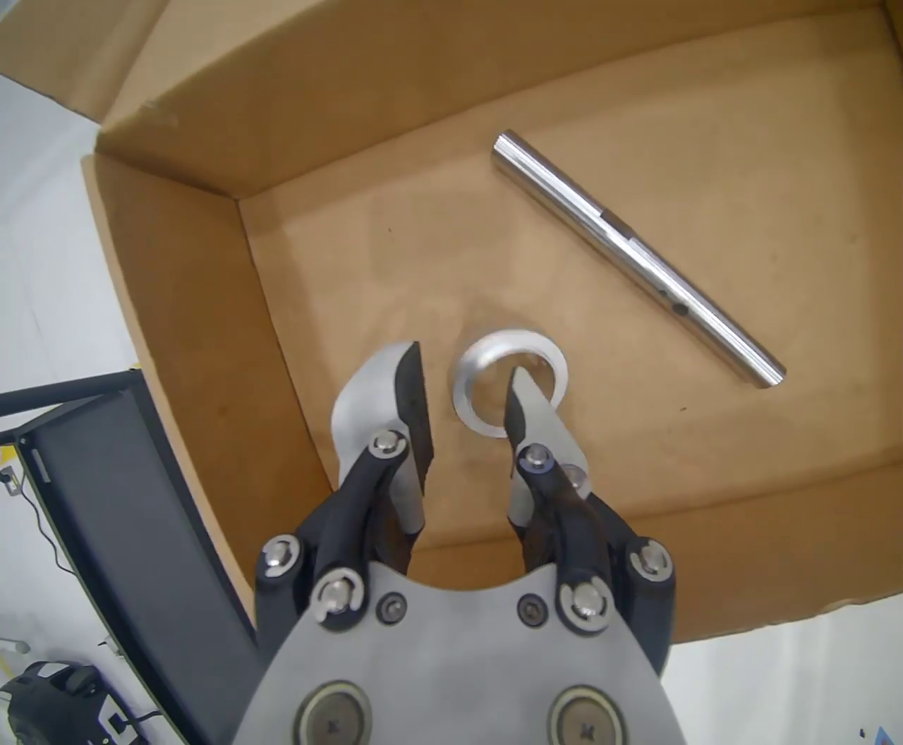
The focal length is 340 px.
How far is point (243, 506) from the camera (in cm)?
12.8
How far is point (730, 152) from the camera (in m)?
0.13
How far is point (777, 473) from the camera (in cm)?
15.0
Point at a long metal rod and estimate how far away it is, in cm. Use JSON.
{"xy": [638, 257], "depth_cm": 13.8}
